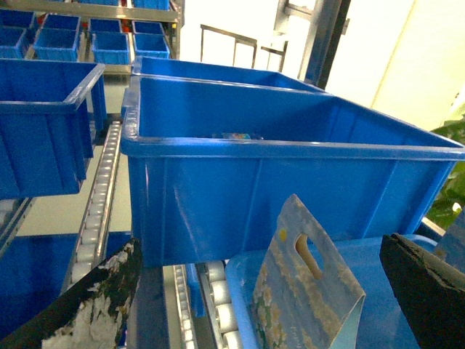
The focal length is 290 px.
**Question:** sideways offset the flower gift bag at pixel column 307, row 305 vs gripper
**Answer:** right 5 centimetres

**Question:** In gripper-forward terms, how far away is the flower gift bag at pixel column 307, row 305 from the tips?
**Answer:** 7 centimetres

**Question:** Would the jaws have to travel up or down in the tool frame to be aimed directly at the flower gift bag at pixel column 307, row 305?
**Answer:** down

